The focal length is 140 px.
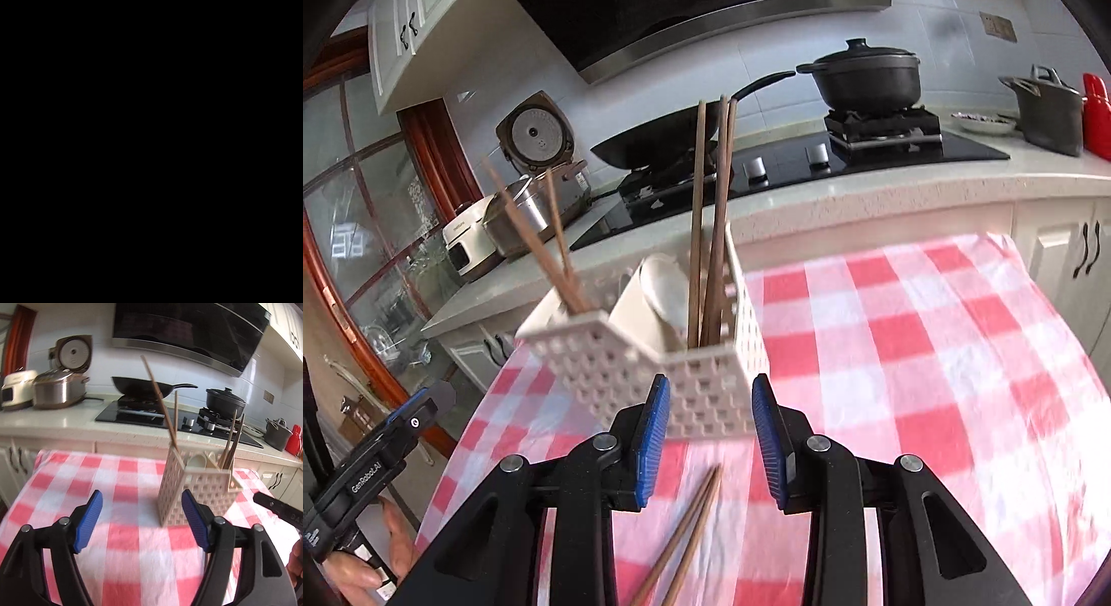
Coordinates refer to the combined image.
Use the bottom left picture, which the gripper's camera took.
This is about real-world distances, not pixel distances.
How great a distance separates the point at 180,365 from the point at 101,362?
0.53m

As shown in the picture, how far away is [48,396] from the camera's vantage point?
0.49 m

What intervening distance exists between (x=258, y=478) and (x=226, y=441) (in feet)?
0.74

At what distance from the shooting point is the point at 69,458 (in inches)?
15.57

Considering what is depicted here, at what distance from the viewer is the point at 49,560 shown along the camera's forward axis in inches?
5.44

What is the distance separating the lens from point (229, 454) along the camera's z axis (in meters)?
0.27

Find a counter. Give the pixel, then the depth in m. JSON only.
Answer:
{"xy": [38, 422], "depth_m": 0.389}

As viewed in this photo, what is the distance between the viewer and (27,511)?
0.20 metres

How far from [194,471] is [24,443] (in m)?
0.58

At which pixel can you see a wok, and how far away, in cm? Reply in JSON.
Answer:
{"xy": [140, 387], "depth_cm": 53.3}

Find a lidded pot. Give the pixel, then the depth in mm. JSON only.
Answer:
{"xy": [224, 401], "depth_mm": 611}

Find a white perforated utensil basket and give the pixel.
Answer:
(192, 489)

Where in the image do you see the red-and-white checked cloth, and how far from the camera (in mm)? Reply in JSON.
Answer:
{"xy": [120, 478], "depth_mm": 367}

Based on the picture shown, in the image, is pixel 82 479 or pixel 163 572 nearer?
pixel 163 572

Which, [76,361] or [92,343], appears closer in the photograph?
[92,343]

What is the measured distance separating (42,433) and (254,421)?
153.8cm

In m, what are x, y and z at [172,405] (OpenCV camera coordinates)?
(0.144, -0.335, 0.933)

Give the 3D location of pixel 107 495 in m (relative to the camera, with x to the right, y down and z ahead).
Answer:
(-0.098, 0.092, 0.306)

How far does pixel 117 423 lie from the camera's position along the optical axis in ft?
1.50

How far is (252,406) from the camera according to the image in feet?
3.31

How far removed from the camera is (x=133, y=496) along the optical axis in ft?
1.04
